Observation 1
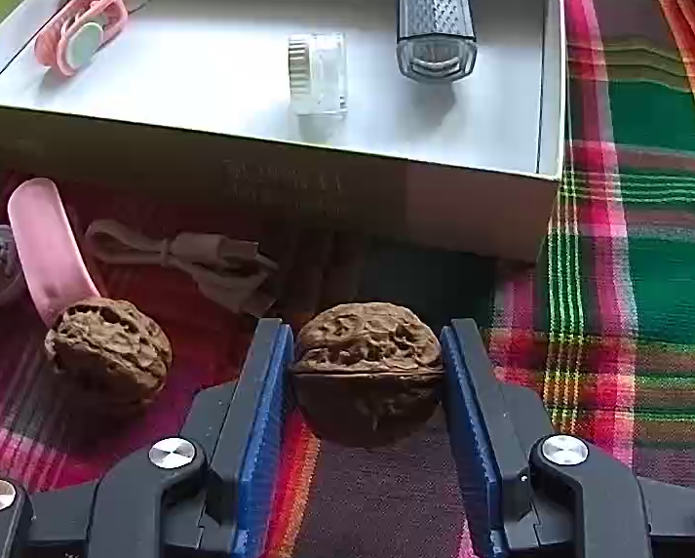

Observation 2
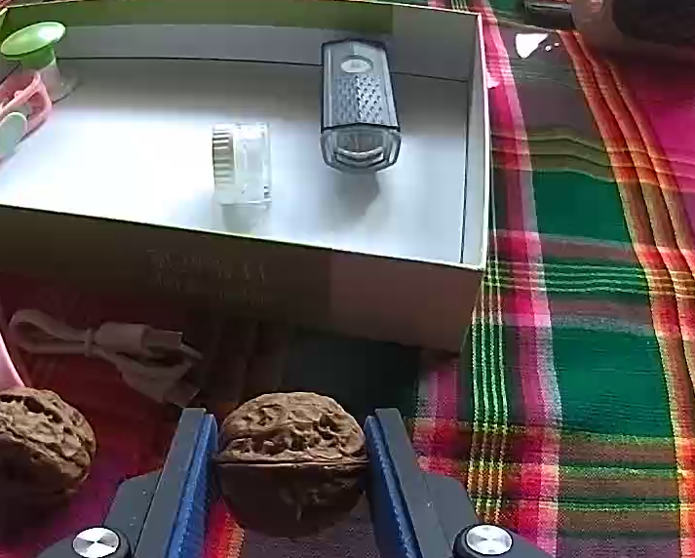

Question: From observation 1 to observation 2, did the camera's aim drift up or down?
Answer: up

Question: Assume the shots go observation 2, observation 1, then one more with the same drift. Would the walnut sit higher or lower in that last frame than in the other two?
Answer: higher

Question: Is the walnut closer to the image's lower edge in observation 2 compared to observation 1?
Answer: yes

